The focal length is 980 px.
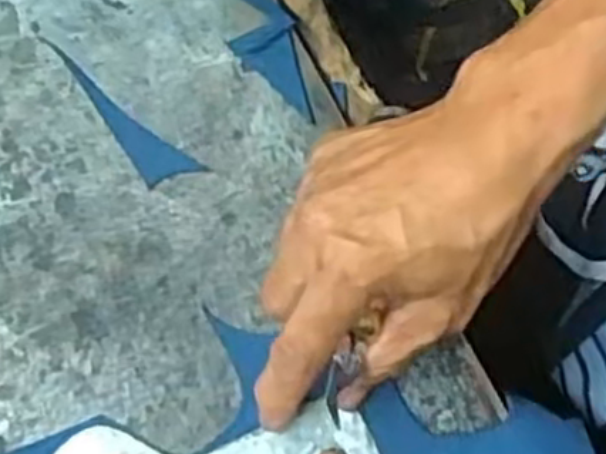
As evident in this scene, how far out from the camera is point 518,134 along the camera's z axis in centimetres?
36.1

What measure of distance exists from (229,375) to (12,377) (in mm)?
94

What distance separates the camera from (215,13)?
472 mm

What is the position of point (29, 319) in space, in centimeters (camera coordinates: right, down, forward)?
(-12.1, 4.1, 43.2)

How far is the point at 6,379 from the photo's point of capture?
42.4cm

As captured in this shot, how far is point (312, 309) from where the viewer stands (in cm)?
37.1

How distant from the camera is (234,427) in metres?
0.42

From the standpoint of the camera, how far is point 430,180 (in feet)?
1.20

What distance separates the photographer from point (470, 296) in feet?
1.23

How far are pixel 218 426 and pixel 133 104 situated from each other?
0.15 meters

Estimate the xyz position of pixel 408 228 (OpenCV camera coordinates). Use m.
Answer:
(0.038, 0.000, 0.359)

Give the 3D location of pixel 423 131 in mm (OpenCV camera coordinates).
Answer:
(46, -37, 380)

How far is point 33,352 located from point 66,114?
113 mm

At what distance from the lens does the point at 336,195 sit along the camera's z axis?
373 mm

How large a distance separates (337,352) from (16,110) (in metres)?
0.20

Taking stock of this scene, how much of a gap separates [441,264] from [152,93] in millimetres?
176

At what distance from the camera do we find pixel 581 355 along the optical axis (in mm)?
489
